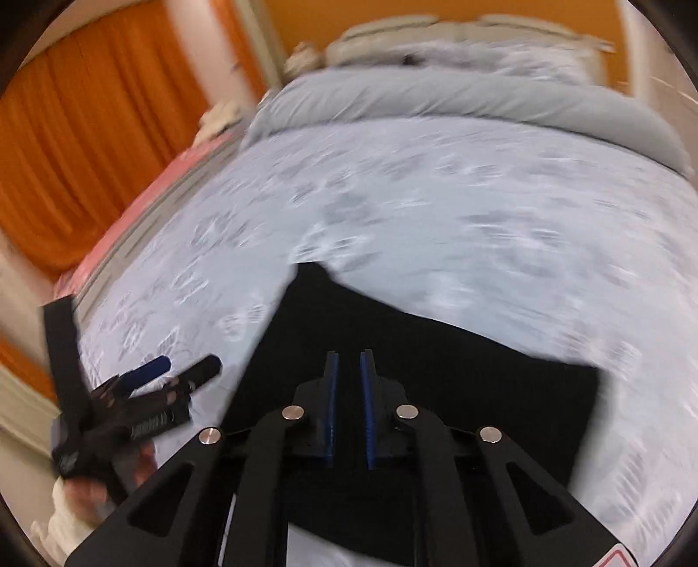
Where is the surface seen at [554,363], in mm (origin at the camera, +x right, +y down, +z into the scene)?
(186, 64, 190)

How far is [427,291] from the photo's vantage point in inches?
11.43

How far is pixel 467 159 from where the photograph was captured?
0.457 meters

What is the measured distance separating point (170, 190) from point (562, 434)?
6.418 feet

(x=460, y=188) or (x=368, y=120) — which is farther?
(x=368, y=120)

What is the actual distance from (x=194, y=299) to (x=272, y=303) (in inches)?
6.74

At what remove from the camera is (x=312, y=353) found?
269mm

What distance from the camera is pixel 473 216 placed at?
13.60 inches

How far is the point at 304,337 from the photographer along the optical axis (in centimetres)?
28.5

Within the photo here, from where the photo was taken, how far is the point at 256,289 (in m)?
0.373

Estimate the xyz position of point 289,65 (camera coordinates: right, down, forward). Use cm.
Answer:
(-47.7, -179.6, 152.7)

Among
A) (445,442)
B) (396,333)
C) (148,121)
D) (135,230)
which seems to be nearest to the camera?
(445,442)

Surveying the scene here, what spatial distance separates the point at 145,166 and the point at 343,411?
240.1cm

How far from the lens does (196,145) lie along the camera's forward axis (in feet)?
5.895

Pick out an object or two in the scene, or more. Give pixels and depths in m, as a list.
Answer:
- pants (458, 362): 0.223 m

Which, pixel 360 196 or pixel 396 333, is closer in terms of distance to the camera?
pixel 396 333

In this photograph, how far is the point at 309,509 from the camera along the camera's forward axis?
17.3 centimetres

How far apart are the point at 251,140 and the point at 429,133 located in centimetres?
84.2
